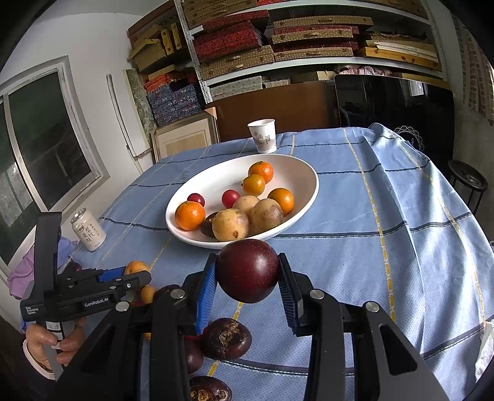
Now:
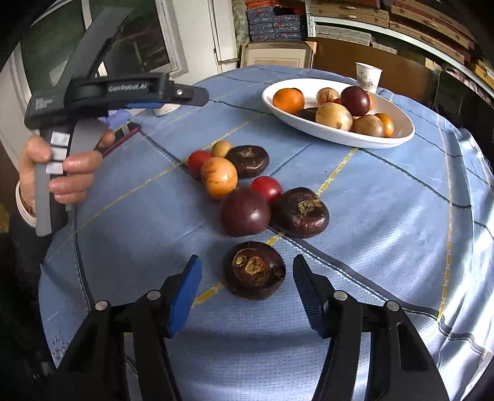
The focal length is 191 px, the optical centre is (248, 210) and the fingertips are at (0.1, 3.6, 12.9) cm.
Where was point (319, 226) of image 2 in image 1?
[241, 349]
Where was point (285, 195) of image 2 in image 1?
[206, 331]
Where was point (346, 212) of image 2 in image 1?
[268, 317]
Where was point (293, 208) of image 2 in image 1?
[215, 343]
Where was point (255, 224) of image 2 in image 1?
[193, 364]
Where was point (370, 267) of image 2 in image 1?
[305, 356]
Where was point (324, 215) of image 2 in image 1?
[244, 337]
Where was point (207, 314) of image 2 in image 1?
out of view
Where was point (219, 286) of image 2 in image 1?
out of view
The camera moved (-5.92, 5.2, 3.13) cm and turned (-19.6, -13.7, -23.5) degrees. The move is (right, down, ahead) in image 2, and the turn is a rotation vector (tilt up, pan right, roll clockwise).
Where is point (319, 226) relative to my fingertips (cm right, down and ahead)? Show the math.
Match in image 1: (241, 349)
Lens distortion: too large to triangulate
Depth ≈ 13.3 cm
Right of the camera ≈ 5.2 cm
Down from the camera ≈ 1.2 cm
From the fingertips = (right, down, depth) - fingertips = (5.2, 1.2, 13.3) - (0.1, 3.6, 12.9) = (5.1, -2.4, 0.4) cm
Between the fingers? no
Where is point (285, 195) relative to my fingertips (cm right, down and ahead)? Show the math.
Match in image 1: (206, 331)
Lens distortion: too large to triangulate
Depth ≈ 15.1 cm
Right of the camera = (x - centre x) · depth / focal length = (285 - 248) · 15.1 / 191 = 2.9 cm
Down from the camera = (y - centre y) · depth / focal length = (195 - 210) · 15.1 / 191 = -1.2 cm
From the fingertips = (right, down, depth) - fingertips = (2.9, -1.2, 15.1) - (0.1, 3.6, 12.9) = (2.8, -4.8, 2.2) cm
Between the fingers? no
